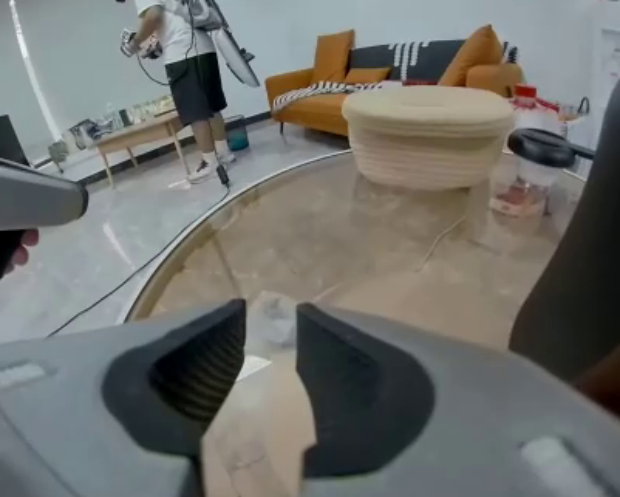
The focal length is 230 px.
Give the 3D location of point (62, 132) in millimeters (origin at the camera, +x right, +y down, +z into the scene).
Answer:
(-2568, -1042, 1377)

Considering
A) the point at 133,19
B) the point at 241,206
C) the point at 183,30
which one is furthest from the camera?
the point at 133,19

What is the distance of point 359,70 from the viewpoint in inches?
57.35

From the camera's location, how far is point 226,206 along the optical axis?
302mm

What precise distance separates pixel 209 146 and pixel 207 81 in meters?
0.436

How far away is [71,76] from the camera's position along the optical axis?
44.86 inches

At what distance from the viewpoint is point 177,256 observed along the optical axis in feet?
0.801

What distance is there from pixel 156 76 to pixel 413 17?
2532 millimetres

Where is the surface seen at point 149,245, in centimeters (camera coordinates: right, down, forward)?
(-77.4, 2.2, 98.4)

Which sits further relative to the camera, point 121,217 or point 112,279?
point 121,217

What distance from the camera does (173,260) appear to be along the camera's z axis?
240mm

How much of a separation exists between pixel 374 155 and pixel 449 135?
8.8 centimetres

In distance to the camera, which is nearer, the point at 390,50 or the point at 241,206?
the point at 241,206

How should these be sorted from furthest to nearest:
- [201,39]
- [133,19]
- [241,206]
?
[133,19]
[201,39]
[241,206]

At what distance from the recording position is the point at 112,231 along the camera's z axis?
1098 mm

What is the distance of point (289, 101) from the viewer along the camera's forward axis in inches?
60.75

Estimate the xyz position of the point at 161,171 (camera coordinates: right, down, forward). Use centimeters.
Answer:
(-134.4, -65.2, 175.1)

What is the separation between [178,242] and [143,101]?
2.698m

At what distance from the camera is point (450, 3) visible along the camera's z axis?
0.802 metres

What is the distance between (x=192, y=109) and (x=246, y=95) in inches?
61.98

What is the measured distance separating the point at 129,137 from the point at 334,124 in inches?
59.90

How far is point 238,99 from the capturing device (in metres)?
2.293
